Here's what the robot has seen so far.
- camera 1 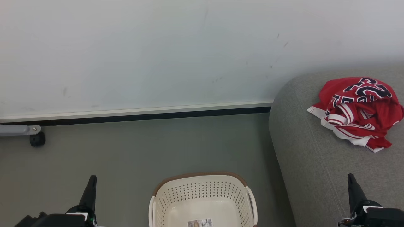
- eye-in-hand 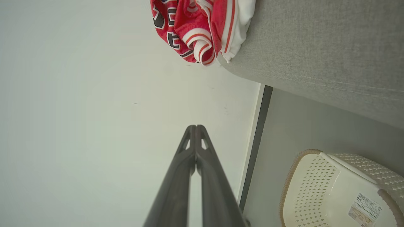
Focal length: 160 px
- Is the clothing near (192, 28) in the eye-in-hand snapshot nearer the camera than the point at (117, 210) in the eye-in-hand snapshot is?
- yes
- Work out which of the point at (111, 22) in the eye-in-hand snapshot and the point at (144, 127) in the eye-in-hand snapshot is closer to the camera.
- Between the point at (111, 22) in the eye-in-hand snapshot and the point at (144, 127) in the eye-in-hand snapshot, the one that comes first in depth is the point at (111, 22) in the eye-in-hand snapshot.
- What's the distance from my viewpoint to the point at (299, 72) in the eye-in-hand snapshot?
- Measured from the camera, the point at (299, 72) in the eye-in-hand snapshot is 16.9 cm away.
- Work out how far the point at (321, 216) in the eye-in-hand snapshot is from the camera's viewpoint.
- The point at (321, 216) in the eye-in-hand snapshot appears at a camera distance of 46.2 cm.
